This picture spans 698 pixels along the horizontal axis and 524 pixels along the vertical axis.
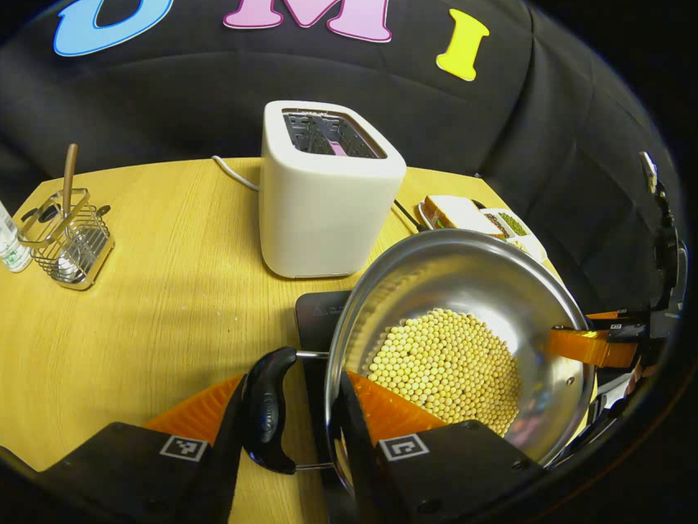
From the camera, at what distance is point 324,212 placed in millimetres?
212

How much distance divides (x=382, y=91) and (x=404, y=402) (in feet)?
2.042

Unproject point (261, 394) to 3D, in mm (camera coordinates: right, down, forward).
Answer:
(-36, 68, 101)

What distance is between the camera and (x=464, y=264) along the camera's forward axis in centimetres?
22.6

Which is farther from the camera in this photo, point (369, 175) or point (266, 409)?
point (369, 175)

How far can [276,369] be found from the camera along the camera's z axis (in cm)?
11.4

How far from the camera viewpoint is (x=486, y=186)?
0.559 m

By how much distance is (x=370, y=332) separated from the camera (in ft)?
0.610

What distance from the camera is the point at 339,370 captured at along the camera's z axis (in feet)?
0.395

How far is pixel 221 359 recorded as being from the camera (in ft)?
0.683

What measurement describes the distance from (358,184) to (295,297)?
15.0 centimetres

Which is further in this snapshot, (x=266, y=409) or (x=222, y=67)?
(x=222, y=67)

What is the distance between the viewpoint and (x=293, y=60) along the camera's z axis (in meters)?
0.362

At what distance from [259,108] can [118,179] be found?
33.2 centimetres

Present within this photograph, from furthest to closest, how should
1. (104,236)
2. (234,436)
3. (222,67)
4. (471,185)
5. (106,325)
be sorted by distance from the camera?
(471,185) → (222,67) → (104,236) → (106,325) → (234,436)

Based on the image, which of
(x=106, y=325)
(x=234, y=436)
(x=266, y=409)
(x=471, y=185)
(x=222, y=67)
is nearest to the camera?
(x=234, y=436)

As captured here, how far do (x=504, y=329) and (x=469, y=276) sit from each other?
82 mm

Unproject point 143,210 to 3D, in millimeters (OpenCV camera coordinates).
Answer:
(-304, -90, 306)

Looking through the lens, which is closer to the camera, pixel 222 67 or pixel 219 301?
pixel 219 301

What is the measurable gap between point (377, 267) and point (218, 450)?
139 mm

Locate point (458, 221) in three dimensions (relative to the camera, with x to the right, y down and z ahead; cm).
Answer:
(15.6, -6.3, 34.7)

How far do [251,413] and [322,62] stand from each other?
595 millimetres

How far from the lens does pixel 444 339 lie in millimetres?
215
